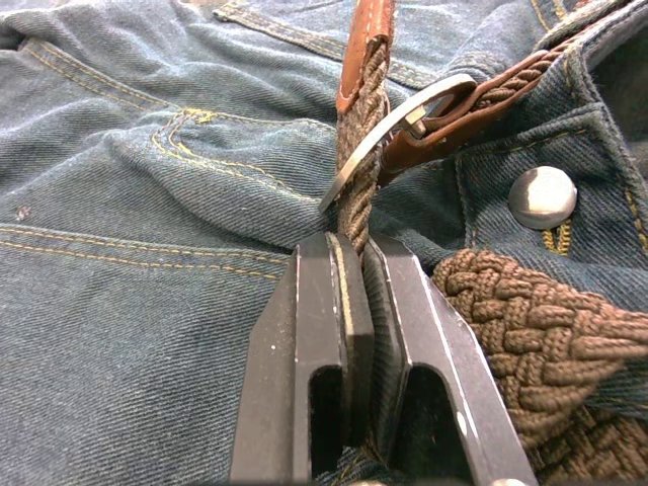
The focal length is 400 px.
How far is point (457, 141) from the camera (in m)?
0.101
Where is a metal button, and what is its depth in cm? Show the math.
Pixel: (543, 195)
Edges: (519, 175), (565, 221)
Apparent span = √((565 − 519)² + (221 − 175)²) = 65 px
True span ≈ 1.6 cm
Distance = focal length × true span / apparent span = 400 × 1.6 / 65 = 9.8 cm
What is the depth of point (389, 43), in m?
0.090
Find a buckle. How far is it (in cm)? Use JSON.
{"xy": [391, 124], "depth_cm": 8.7}
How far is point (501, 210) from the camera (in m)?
0.106
